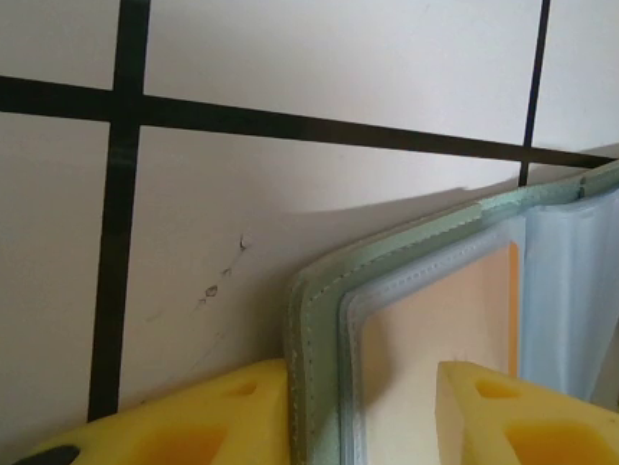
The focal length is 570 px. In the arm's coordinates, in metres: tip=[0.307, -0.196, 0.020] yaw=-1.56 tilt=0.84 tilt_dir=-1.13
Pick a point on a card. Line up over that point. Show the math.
Card: pixel (455, 320)
Spot straight below the gripper: (362, 384)
Gap right in the picture ≈ 0.028 m
Gap up in the picture ≈ 0.003 m
Picture right, in the arm's axes = (cos(yaw), sin(yaw)) = (cos(-1.56), sin(-1.56)) = (0.011, -1.000)
Picture up, in the arm's axes = (-sin(yaw), cos(yaw)) = (1.000, 0.011)
Move = gap right × picture right + gap up × picture up = 0.028 × (0.011, -1.000) + 0.003 × (1.000, 0.011) = (0.003, -0.028) m
New position = tip + move = (0.307, -0.196) + (0.003, -0.028) = (0.310, -0.224) m
Distance to move = √(0.003² + (-0.028)²) = 0.028 m
Lined up to begin with (within 0.02 m)? 0.028 ≥ 0.02, so no
